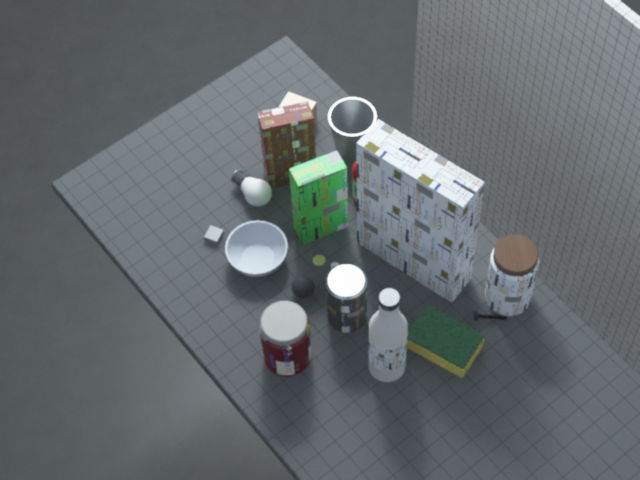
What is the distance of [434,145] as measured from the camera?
3080 millimetres

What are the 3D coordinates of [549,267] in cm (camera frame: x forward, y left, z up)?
(295.1, -52.5, -6.3)

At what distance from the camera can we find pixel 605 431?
6.702 feet

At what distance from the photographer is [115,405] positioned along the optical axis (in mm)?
3071

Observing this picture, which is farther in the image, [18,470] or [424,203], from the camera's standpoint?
[18,470]

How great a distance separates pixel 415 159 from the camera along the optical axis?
6.454 feet

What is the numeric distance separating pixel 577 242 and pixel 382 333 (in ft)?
3.073

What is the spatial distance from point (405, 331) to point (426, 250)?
6.65 inches

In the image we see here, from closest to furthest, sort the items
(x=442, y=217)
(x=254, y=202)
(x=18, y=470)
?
(x=442, y=217), (x=254, y=202), (x=18, y=470)

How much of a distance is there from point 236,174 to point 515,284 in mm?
543

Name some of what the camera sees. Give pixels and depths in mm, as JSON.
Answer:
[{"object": "can", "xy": [346, 298], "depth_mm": 2045}, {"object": "box", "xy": [319, 197], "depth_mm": 2138}]

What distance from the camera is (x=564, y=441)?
2.036 metres

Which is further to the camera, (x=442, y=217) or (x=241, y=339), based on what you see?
(x=241, y=339)

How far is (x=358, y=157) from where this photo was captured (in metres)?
2.016

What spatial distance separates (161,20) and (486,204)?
1.208m

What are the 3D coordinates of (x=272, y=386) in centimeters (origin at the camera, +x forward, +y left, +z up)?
(210.0, 7.7, -23.9)

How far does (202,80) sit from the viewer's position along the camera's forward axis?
357.9 cm

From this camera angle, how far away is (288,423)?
6.775 ft
